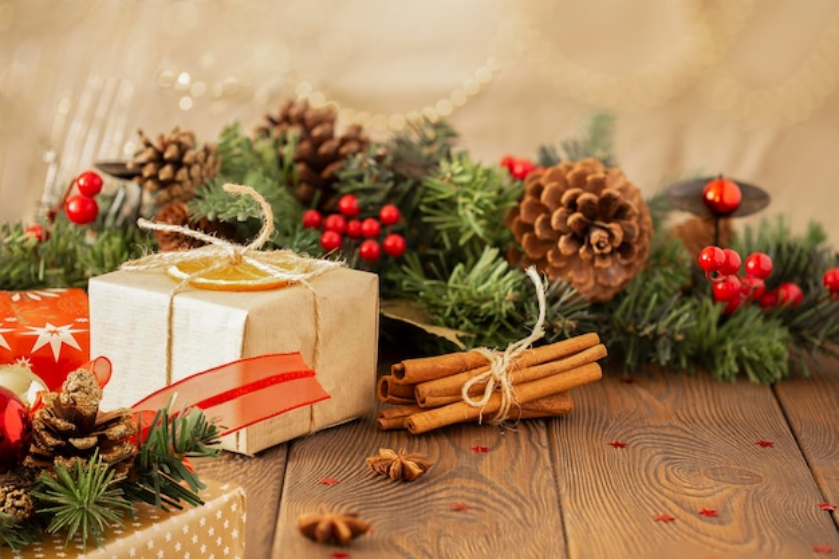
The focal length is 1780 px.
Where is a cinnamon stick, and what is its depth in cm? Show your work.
Pixel: (479, 359)
Edge pixels: (390, 373), (599, 341)
Apparent size = √((599 − 390)² + (373 − 341)²) = 211 px
Actual size ≈ 7.8 cm
Depth = focal length × actual size / apparent size = 1780 × 7.8 / 211 = 65.8 cm
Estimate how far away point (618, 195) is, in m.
0.71
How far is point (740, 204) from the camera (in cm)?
74.0
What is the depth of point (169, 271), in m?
0.64
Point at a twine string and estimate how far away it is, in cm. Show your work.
Pixel: (505, 362)
Edge pixels: (479, 421), (544, 284)
Apparent size = √((544 − 479)² + (421 − 284)²) = 152 px
Actual size ≈ 5.6 cm
Depth = focal length × actual size / apparent size = 1780 × 5.6 / 152 = 65.6 cm
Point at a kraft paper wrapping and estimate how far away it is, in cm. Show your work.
Pixel: (241, 338)
Edge pixels: (91, 327), (375, 354)
Apparent size = √((375 − 91)² + (354 − 327)²) = 285 px
Actual size ≈ 10.1 cm
Depth = focal length × actual size / apparent size = 1780 × 10.1 / 285 = 63.1 cm
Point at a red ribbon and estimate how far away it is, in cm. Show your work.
Pixel: (244, 390)
Edge pixels: (97, 374), (316, 382)
Apparent size = √((316 − 97)² + (382 − 374)²) = 219 px
Actual size ≈ 7.2 cm
Depth = focal length × actual size / apparent size = 1780 × 7.2 / 219 = 58.5 cm
